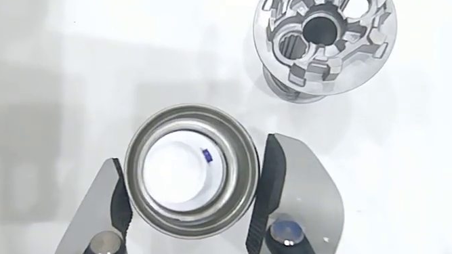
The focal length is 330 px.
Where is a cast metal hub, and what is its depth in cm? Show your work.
Location: (342, 56)
Edges: (255, 45), (394, 8)
Size in the image = sqrt((394 - 255)^2 + (45 - 8)^2) = 144 px
Physical size ≈ 5.8 cm
Distance from the camera = focal length * physical size / size in the image = 330 * 5.8 / 144 = 13.3 cm
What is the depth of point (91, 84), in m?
0.21
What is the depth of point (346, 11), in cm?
13.7
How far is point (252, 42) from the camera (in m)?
0.19
